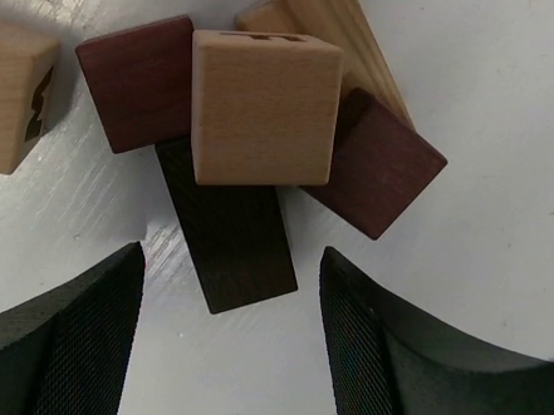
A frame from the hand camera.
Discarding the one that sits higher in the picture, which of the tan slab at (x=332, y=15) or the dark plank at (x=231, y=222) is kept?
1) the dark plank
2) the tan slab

1)

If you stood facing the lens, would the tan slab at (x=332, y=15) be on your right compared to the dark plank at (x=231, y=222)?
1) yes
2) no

2)

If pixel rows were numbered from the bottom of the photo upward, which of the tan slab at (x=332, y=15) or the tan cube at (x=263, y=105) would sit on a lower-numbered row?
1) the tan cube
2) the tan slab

1)

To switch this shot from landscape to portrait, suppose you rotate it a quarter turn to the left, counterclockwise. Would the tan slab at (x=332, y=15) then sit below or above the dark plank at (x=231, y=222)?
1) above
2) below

1)

